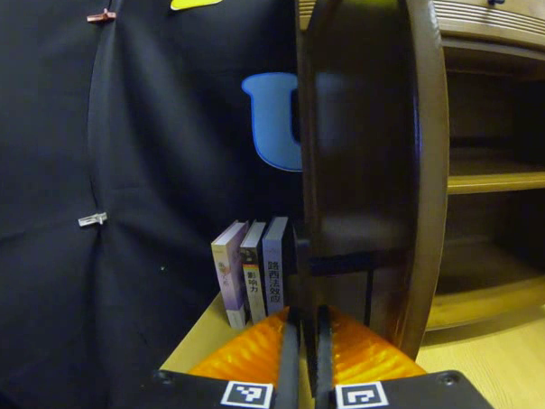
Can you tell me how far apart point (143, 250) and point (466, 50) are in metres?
1.033

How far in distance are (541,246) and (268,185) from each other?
770 millimetres

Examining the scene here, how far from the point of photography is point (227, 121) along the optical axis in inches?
30.44

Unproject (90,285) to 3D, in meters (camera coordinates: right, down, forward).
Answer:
(-0.592, 0.311, 0.765)

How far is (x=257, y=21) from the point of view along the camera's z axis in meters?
0.674

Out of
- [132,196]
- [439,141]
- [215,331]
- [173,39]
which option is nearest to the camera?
[439,141]

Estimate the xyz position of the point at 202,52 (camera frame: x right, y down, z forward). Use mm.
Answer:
(-220, -489, 716)

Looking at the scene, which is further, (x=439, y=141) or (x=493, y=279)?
(x=493, y=279)

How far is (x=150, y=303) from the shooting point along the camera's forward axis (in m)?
0.961

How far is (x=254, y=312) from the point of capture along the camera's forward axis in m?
0.599

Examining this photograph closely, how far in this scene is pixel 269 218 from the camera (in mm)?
849

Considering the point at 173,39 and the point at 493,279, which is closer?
the point at 493,279

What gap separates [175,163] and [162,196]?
4.92 inches

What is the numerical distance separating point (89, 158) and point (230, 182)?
0.460 metres

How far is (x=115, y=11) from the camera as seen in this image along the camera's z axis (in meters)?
0.655

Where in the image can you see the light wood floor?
[529, 376]

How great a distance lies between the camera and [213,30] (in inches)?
27.25

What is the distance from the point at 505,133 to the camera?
0.555 meters
